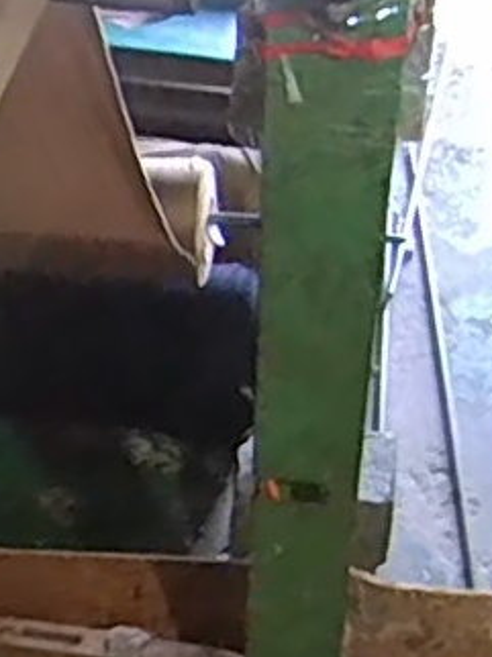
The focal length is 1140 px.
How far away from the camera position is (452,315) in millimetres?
2924

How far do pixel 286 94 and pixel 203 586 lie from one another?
0.914m

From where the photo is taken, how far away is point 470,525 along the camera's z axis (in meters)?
2.273

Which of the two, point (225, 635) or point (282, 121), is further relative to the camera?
point (225, 635)

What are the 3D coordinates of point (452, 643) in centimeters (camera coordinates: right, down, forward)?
(30.8, 47.1, 169.0)

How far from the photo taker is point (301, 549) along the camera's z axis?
1.382 meters

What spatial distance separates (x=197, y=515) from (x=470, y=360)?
2.629 feet

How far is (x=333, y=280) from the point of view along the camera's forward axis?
111.2 centimetres

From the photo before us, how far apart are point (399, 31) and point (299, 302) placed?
0.306 meters

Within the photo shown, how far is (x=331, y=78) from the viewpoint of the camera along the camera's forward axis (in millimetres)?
992

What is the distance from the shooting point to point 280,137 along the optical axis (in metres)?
1.045

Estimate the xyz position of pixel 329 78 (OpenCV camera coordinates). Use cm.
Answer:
(7.4, -22.1, 99.3)

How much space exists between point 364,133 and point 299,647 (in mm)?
729

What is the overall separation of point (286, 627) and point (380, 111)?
0.722m

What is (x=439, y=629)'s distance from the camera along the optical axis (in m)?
1.695

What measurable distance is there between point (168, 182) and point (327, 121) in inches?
34.29

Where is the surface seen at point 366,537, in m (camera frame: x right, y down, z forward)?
(0.210, 0.363, 1.970)

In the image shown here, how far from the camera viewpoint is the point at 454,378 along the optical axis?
2.686 meters

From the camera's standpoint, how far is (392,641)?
67.84 inches
